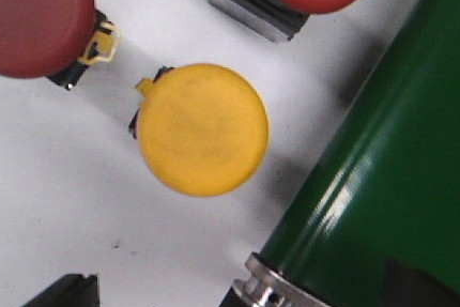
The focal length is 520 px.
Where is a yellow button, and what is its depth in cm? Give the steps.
Pixel: (202, 120)
Opposite edges: (202, 64), (202, 196)
Span in pixels = 196 - 64 = 132 px
Actual span ~ 3.8 cm
Distance from the camera = focal length * actual span / span in pixels = 520 * 3.8 / 132 = 15.0 cm
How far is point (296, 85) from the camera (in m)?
0.229
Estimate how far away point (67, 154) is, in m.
0.216
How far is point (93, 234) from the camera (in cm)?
22.3
